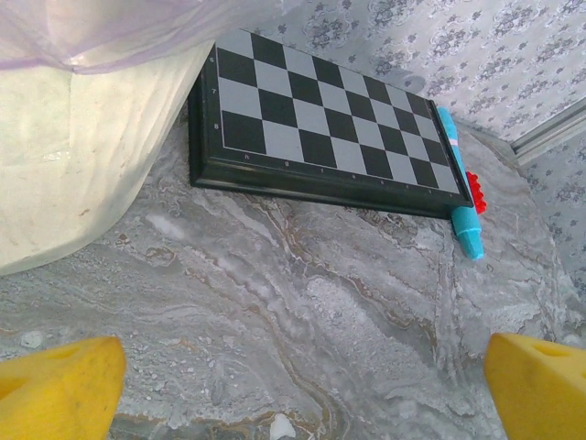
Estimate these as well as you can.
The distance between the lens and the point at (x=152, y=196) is 0.295 meters.
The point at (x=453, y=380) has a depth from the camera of 0.376 meters.
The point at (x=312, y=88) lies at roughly 0.400 meters from the camera.
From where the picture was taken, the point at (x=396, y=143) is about 0.436 meters away.
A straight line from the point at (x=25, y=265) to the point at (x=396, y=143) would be 0.380 meters long.
